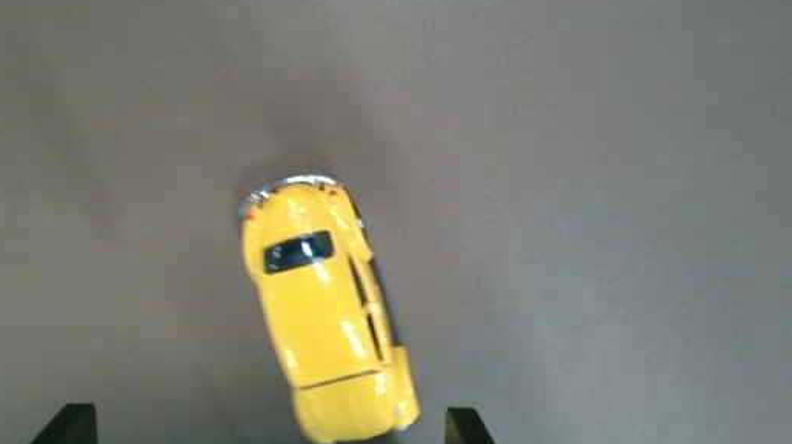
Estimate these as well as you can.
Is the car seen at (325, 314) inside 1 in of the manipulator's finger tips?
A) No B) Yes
A
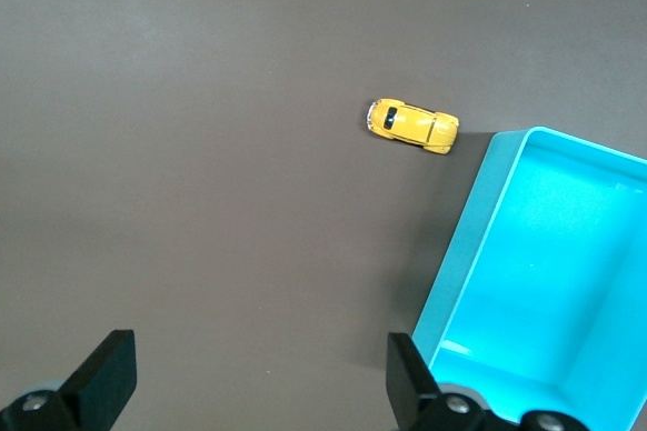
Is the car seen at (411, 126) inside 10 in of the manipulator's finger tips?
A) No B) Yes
A
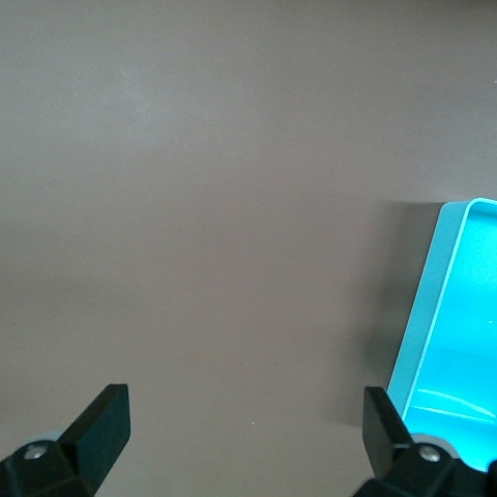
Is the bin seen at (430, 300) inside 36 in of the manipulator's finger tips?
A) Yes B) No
A
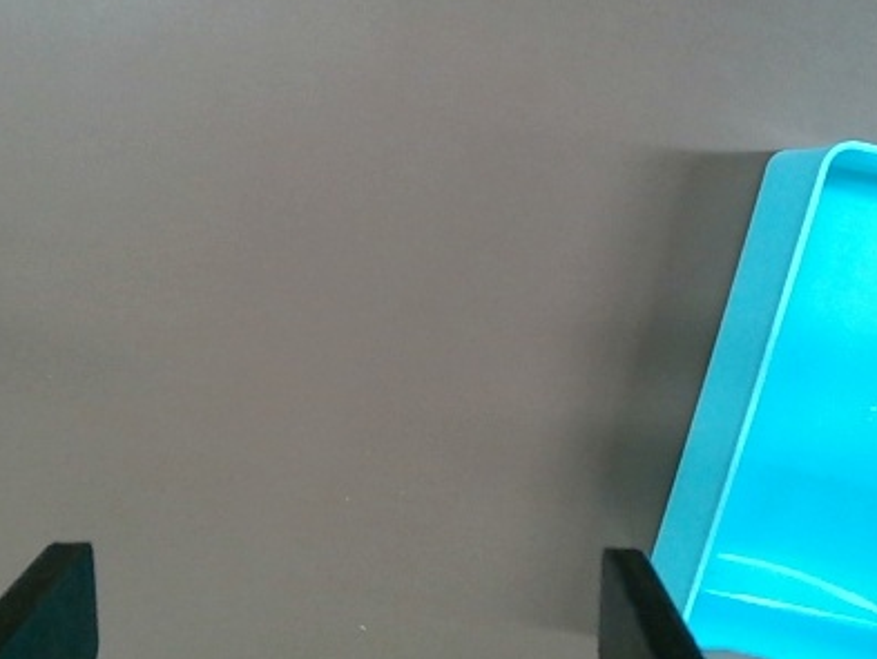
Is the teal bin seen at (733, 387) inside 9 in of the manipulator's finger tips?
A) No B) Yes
A
